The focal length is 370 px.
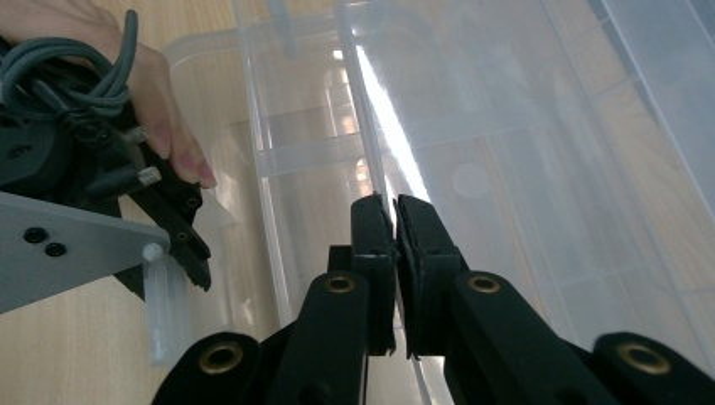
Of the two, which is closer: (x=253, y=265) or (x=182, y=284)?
(x=182, y=284)

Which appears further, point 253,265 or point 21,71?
point 253,265

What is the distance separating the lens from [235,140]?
327 mm

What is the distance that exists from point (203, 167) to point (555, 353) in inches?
7.03

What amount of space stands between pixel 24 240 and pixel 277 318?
197mm

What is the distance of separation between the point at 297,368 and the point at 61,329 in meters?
0.318

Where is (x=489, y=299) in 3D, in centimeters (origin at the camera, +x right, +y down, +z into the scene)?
(2.4, 1.8, 6.7)

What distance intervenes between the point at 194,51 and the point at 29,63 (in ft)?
0.460

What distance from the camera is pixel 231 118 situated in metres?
0.333

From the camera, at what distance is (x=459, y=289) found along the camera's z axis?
2.76 inches

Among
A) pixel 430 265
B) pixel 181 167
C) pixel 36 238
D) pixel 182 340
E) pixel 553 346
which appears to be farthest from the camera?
pixel 182 340

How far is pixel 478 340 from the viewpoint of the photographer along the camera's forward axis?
61 mm

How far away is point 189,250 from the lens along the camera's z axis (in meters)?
0.197

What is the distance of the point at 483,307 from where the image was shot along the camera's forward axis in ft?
0.214

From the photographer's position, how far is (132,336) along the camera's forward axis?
0.905 ft

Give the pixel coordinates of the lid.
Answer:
(506, 152)

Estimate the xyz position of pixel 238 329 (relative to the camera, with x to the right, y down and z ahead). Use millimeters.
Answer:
(-91, 99, 282)

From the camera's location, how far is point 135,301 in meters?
0.284
